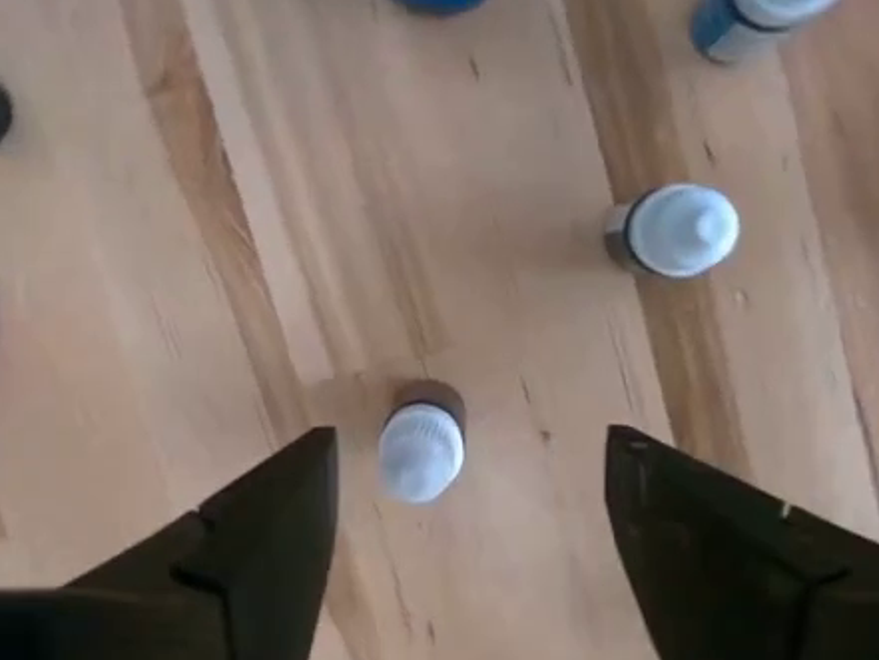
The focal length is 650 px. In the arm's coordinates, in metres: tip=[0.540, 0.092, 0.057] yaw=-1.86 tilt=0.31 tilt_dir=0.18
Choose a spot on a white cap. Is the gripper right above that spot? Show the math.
White cap: at (421, 449)
Spot straight below the gripper: (490, 394)
Offset right in the image ≈ -0.013 m
Offset up in the image ≈ -0.005 m
Image right, in the arm's axes = (cos(yaw), sin(yaw)) = (cos(-1.86), sin(-1.86)) = (-0.285, -0.958)
Image up, in the arm's axes = (-sin(yaw), cos(yaw)) = (0.958, -0.285)
Move = offset right * image right + offset up * image up = -0.013 * (-0.285, -0.958) + (-0.005) * (0.958, -0.285) = (-0.001, 0.014) m
New position = tip + move = (0.540, 0.092) + (-0.001, 0.014) = (0.539, 0.106) m
Distance to move = sqrt((-0.001)^2 + 0.014^2) = 0.014 m
Lined up (within 0.02 m)? 0.014 < 0.02, so yes
